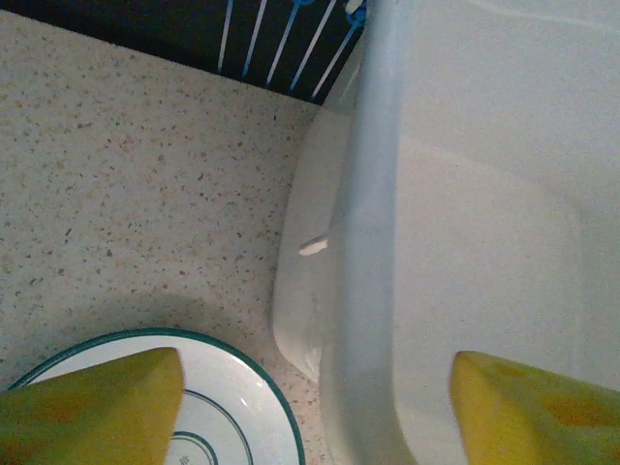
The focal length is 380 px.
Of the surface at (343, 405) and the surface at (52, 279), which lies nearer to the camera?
the surface at (343, 405)

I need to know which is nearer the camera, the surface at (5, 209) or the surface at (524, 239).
the surface at (5, 209)

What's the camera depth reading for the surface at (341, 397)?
77 mm

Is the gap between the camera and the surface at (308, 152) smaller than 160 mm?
no

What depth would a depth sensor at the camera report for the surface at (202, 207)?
253 mm

